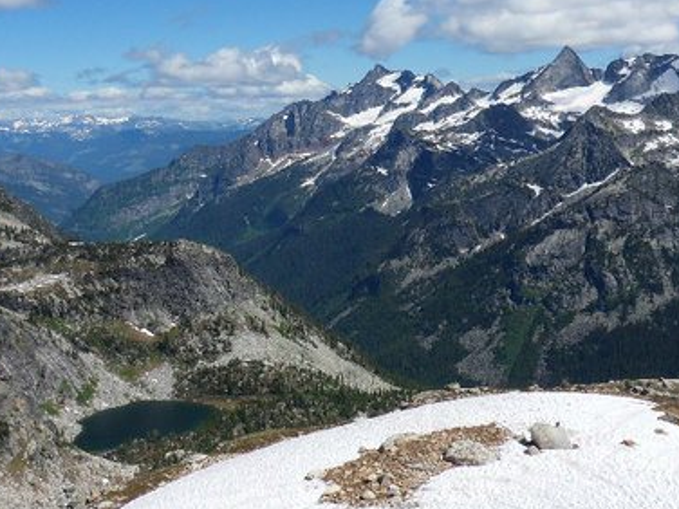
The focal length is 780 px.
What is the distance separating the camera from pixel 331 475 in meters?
41.2

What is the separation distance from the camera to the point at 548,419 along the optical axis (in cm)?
4497

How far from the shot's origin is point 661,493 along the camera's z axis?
3512 cm

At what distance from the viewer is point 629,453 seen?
39.5 meters

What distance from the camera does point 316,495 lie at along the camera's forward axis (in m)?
39.2

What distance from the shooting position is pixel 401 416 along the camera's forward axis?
50.7 m

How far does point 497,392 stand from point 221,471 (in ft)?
68.4

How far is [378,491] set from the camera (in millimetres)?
38017

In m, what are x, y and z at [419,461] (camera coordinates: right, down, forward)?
(4.09, 10.67, 40.77)

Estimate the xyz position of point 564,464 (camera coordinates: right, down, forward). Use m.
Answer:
(10.91, 10.26, 38.84)

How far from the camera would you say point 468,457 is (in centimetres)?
3981

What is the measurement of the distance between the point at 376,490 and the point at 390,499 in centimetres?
135

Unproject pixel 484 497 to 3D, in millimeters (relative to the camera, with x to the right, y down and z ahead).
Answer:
(6517, 10975, 35903)

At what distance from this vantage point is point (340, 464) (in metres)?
42.6
